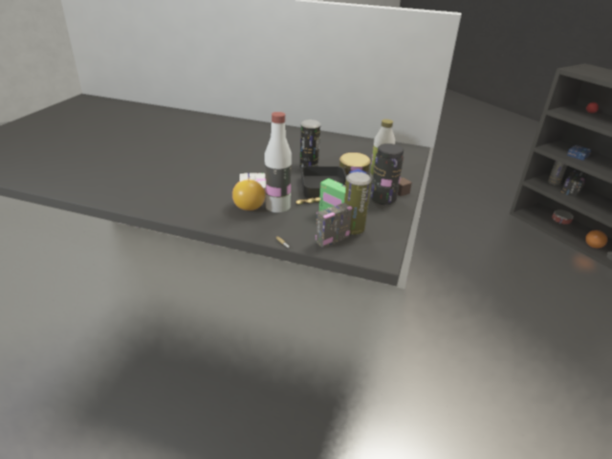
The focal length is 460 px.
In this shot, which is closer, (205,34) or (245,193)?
(245,193)

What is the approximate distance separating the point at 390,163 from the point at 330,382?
72.6cm

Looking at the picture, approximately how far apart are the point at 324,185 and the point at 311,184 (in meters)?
0.170

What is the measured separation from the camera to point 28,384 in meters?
1.373

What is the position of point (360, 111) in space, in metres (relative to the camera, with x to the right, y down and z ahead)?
(0.179, -0.383, 1.491)

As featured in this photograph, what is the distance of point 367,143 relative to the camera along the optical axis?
1.468 metres

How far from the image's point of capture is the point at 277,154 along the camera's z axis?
40.08 inches

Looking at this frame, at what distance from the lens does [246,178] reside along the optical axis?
3.850 feet

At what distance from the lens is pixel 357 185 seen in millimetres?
954

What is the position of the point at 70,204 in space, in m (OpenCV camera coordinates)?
(-0.566, -0.061, 1.103)

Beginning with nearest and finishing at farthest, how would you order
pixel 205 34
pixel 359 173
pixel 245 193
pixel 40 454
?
pixel 359 173
pixel 245 193
pixel 40 454
pixel 205 34

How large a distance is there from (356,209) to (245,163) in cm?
45.9

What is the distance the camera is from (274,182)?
1052 millimetres

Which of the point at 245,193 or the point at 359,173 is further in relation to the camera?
the point at 245,193

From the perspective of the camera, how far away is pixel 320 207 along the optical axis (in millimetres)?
1089

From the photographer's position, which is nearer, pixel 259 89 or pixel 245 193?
pixel 245 193

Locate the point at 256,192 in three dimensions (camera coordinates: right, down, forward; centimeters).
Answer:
(-11.4, -8.5, 105.9)

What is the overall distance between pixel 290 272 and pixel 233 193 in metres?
0.843

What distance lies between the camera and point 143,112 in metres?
1.631

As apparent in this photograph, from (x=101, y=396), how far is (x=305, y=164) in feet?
2.958

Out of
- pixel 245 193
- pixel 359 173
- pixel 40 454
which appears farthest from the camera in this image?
pixel 40 454

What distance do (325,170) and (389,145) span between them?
214 mm

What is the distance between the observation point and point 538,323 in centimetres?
167.3
